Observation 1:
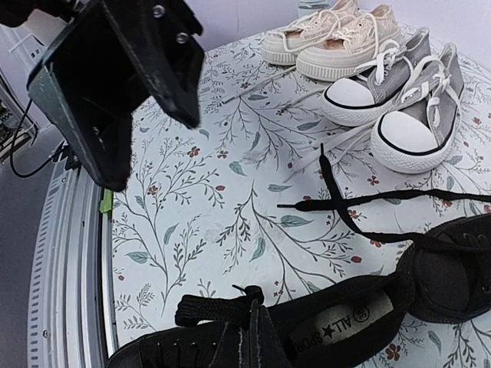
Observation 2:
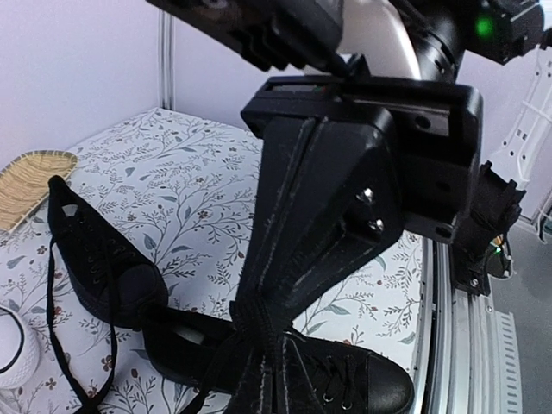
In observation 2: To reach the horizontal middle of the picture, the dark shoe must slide right.
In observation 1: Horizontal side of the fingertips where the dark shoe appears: right
